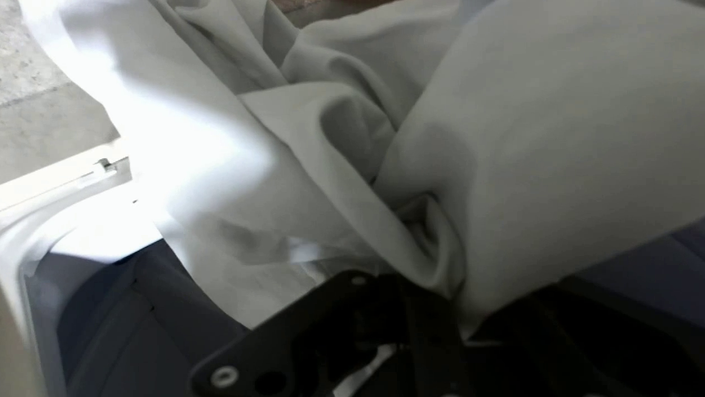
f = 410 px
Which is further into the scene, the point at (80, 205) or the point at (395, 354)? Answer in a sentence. Of the two, the point at (80, 205) and the point at (395, 354), the farther is the point at (80, 205).
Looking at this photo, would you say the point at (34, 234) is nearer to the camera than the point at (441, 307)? No.
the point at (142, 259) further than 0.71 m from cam No.
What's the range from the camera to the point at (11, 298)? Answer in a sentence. The point at (11, 298) appears at a camera distance of 0.300 m.
